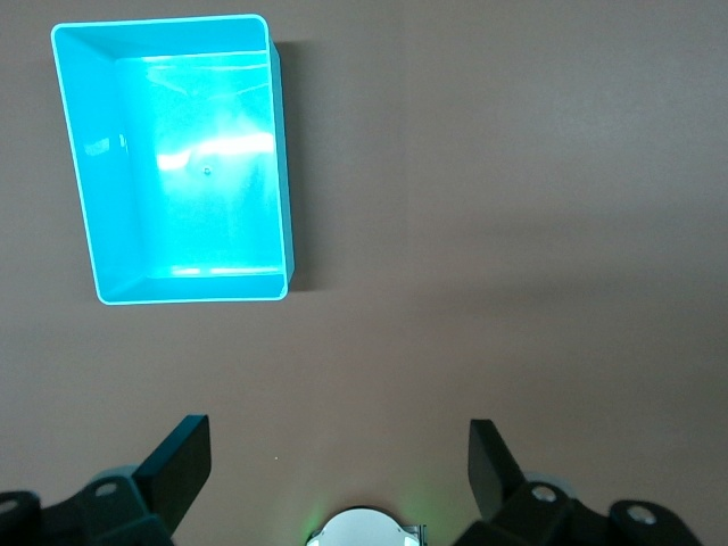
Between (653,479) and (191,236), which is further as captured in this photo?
(653,479)

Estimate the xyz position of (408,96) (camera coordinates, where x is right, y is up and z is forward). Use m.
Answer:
(0.055, 0.241, 0.583)

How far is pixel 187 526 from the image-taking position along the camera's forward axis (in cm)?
74.1

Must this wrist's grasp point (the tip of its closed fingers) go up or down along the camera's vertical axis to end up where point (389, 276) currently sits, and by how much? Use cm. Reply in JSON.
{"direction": "up", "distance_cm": 6.4}

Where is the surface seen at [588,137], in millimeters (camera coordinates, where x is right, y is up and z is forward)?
(298, 190, 591)

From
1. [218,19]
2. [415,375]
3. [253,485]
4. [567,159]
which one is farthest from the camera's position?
[253,485]

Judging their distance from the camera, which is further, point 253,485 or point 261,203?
point 253,485

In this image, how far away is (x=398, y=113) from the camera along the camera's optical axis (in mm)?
588

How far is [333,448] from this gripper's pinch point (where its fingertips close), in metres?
0.580

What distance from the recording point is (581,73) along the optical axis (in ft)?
1.880

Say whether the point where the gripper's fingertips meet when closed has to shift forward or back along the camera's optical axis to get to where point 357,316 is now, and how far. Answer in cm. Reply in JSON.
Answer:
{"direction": "forward", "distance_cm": 48.8}

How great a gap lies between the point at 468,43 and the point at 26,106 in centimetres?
59.8

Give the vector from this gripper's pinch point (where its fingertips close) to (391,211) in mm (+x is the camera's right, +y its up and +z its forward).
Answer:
(44, 156, 453)

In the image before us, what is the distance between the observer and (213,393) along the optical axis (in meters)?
0.684

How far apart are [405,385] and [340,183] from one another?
316mm

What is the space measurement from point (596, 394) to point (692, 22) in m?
0.521

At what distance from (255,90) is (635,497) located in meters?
0.856

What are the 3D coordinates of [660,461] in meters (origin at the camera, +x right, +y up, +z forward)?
(0.468, -0.293, 0.698)

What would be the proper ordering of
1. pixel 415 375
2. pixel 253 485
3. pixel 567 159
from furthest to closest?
pixel 253 485 > pixel 415 375 > pixel 567 159

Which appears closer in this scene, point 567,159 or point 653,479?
point 567,159

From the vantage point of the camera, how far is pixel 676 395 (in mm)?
672

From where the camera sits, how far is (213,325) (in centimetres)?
66.0

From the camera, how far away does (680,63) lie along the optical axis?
56.9 centimetres

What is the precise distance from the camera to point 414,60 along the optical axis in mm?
573

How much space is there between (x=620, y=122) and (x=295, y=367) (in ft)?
1.882

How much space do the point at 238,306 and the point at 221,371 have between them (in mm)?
109

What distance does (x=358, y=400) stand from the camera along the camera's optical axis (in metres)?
0.683
